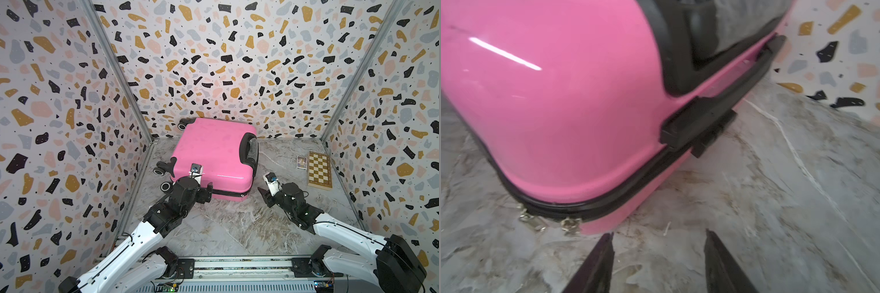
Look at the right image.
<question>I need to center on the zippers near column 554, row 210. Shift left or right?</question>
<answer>Left.</answer>
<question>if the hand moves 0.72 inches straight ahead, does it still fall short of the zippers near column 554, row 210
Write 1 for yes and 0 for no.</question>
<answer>1</answer>
